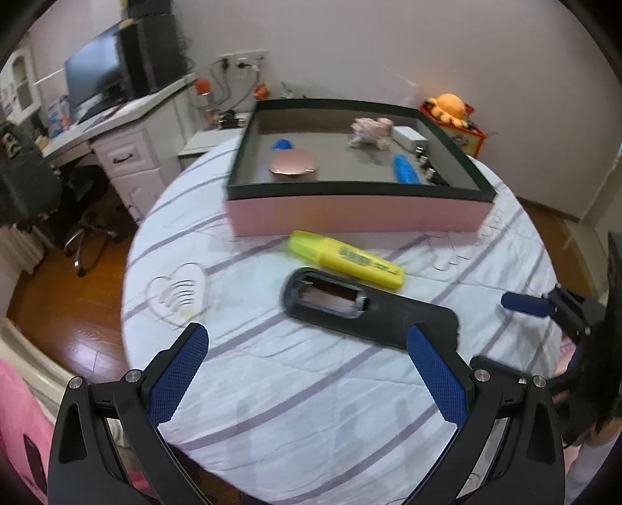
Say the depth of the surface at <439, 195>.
19.5 centimetres
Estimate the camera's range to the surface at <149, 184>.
79.9 centimetres
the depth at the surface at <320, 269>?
20.3 centimetres
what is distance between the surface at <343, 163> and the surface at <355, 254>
15.4 centimetres
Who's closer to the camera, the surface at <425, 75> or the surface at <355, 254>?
the surface at <355, 254>
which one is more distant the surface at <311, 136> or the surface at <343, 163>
the surface at <311, 136>
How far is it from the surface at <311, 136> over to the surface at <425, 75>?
102.8 centimetres
